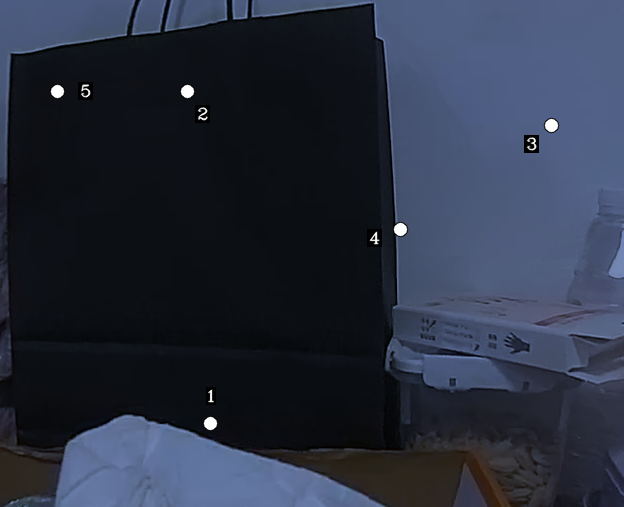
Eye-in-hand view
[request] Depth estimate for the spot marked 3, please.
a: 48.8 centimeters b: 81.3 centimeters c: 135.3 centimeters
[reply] a
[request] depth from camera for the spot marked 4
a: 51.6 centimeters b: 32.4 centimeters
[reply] a
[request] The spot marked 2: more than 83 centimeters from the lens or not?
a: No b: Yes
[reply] a
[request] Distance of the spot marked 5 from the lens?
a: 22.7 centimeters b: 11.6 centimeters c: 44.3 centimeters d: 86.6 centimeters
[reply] c
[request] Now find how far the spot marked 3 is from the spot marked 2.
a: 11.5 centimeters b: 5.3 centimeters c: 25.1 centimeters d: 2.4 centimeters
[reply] c
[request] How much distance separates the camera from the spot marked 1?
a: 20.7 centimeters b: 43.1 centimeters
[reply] b
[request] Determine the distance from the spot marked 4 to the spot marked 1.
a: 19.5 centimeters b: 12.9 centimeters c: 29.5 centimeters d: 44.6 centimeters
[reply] a
